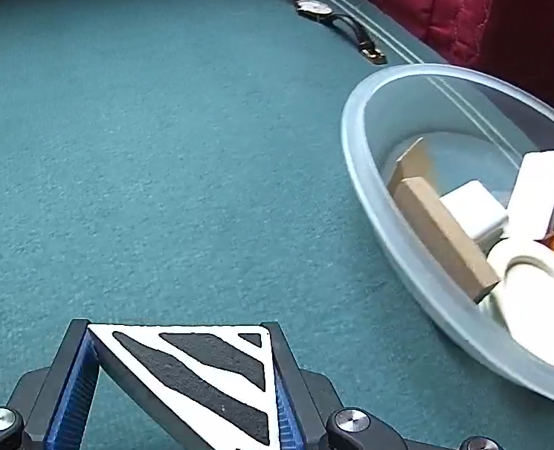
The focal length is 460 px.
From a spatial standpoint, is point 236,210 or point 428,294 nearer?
point 428,294

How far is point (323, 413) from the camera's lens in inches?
3.38

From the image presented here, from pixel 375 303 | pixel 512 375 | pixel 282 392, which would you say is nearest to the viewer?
pixel 282 392

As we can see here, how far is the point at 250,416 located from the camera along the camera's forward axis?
0.292 feet

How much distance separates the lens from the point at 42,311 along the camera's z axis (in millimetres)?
152

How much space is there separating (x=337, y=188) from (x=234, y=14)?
204mm

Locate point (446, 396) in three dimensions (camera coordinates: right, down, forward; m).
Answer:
(0.072, 0.068, 0.169)

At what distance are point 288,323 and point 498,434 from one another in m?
0.104

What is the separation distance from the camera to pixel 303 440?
78 millimetres

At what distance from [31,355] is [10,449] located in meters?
0.085

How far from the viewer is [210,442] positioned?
0.268ft

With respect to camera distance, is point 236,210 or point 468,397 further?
point 236,210

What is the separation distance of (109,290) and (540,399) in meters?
0.197

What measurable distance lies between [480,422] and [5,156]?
0.251m

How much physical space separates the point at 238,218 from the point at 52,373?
5.02 inches

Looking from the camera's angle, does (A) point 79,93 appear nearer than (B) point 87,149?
No

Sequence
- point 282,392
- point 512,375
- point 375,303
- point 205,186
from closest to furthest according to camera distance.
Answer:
1. point 282,392
2. point 512,375
3. point 375,303
4. point 205,186

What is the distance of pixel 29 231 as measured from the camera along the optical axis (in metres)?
0.174

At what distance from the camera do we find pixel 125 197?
0.199 meters

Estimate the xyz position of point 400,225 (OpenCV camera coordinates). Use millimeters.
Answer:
(48, 0, 172)

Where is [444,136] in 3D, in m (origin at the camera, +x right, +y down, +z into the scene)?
(0.114, -0.057, 0.290)

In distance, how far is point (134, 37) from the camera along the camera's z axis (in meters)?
0.296

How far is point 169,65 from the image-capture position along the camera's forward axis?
10.99 inches
